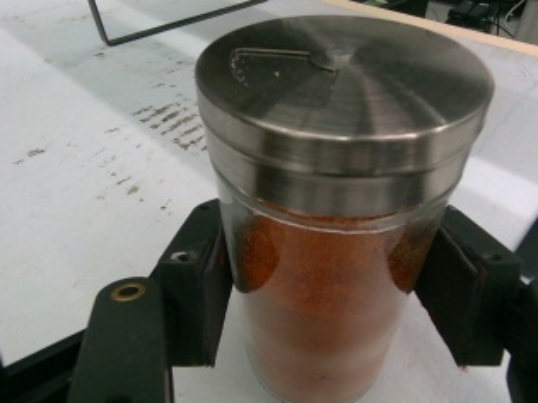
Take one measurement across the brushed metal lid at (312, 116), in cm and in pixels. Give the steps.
Real span ≈ 3.5 cm
Edges: (202, 116), (484, 116)
Span in the image = 484 - 202 = 282 px
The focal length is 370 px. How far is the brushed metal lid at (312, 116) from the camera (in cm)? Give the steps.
Depth = focal length · real span / span in the image = 370 · 3.5 / 282 = 4.6 cm
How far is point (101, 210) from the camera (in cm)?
17.8
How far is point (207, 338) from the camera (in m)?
0.071
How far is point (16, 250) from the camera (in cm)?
16.2
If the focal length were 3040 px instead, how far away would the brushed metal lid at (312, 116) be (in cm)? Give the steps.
Depth = focal length · real span / span in the image = 3040 · 3.5 / 282 = 37.7 cm
